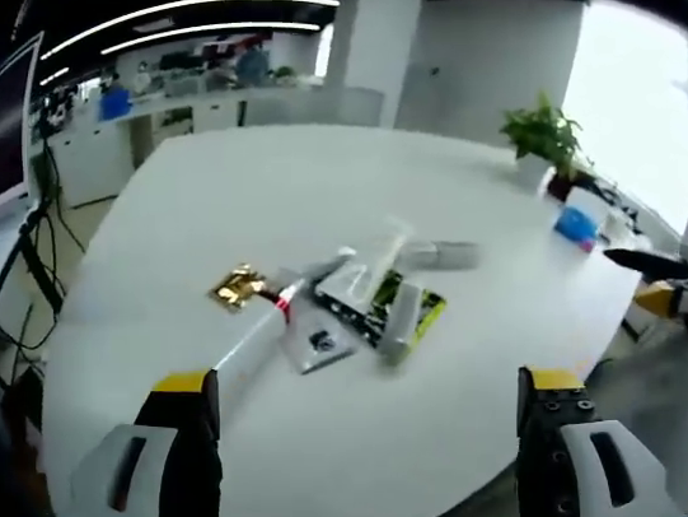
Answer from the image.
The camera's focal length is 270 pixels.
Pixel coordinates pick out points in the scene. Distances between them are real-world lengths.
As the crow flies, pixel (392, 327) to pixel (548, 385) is 6.7 in.
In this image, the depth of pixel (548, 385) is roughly 2.9 in.
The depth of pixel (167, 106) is 67.1 in.
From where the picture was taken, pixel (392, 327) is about 9.5 in away.
